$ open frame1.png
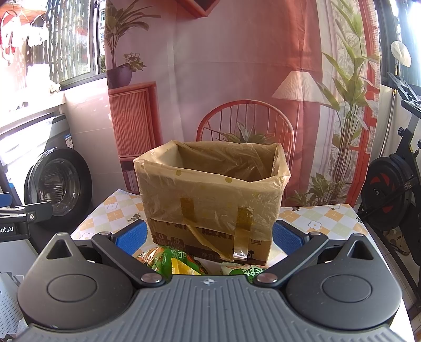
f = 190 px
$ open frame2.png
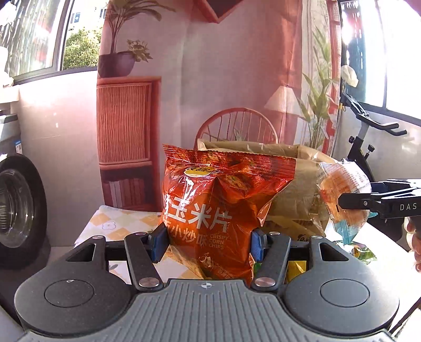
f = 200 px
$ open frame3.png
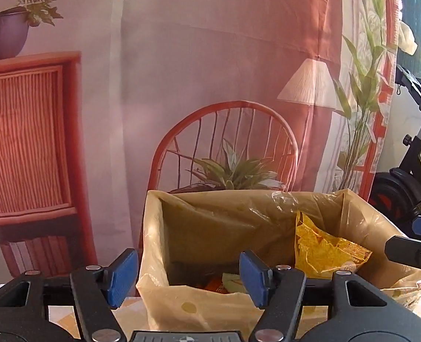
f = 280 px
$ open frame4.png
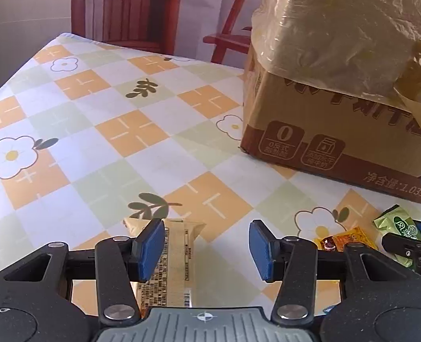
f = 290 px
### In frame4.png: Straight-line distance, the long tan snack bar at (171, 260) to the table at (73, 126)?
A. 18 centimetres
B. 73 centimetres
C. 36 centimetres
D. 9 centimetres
A

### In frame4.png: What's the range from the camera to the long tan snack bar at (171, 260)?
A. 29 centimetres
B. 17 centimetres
B

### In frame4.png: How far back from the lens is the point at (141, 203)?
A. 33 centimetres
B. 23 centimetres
B

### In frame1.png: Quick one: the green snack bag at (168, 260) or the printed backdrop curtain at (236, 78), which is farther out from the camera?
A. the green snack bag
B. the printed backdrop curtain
B

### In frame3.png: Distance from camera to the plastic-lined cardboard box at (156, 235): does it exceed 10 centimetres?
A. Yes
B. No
A

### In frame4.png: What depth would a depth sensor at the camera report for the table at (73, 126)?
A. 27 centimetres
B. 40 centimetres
A

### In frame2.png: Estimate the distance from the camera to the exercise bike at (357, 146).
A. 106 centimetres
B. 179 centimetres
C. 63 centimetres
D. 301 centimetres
A

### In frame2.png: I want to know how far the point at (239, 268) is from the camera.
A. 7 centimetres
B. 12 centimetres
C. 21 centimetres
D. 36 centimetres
B

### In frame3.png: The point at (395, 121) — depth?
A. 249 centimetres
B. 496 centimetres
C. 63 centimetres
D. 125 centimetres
D

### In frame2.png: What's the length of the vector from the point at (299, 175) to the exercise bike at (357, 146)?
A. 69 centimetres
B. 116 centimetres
B

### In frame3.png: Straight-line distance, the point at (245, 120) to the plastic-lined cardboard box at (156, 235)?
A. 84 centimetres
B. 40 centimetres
B

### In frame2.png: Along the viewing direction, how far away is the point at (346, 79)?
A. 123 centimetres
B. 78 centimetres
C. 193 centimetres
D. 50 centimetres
A

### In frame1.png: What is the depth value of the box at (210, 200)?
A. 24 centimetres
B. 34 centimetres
B

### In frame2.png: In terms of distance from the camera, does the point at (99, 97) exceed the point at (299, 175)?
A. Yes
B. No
A

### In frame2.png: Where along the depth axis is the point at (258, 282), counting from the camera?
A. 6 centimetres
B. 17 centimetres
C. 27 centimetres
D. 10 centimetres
A

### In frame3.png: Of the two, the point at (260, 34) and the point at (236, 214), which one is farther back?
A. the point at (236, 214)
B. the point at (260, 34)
B

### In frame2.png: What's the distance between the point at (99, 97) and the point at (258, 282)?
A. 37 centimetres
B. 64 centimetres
B

